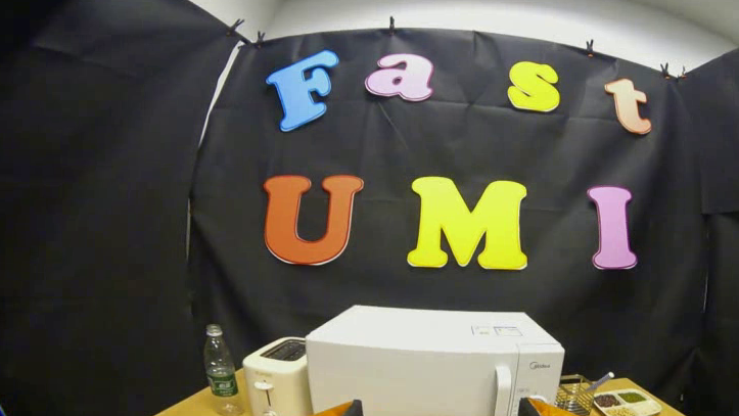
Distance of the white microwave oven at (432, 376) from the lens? about 15.6 in
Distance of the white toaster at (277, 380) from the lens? about 18.4 in
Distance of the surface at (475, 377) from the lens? about 15.0 in
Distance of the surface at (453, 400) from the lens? about 15.1 in
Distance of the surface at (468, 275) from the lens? about 32.8 in
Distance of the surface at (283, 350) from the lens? about 23.2 in
